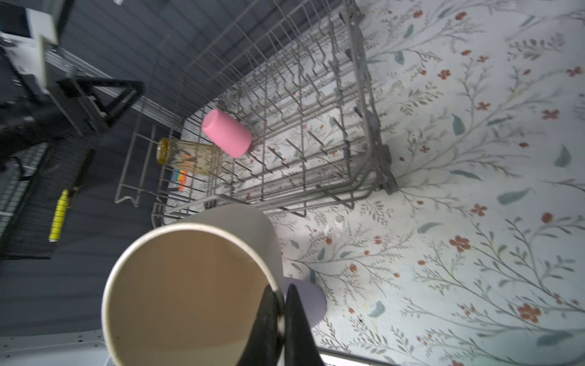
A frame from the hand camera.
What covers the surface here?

The surface is pale, with a pattern of small flowers, leaves and vines.

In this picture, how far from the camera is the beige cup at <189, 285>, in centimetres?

about 12.8 centimetres

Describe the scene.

A dark gripper is at a light-coloured cup in the foreground, above a pale floral-patterned surface. Behind it is a metal wire rack with a pink cup and other items in it. A purple object sits partly hidden behind the nearest cup, and the left side of the view is dark and cluttered.

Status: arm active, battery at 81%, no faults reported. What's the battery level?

81%

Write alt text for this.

Wrist-camera view of a gripper at a pale cup, near a wire rack on a floral-patterned surface.

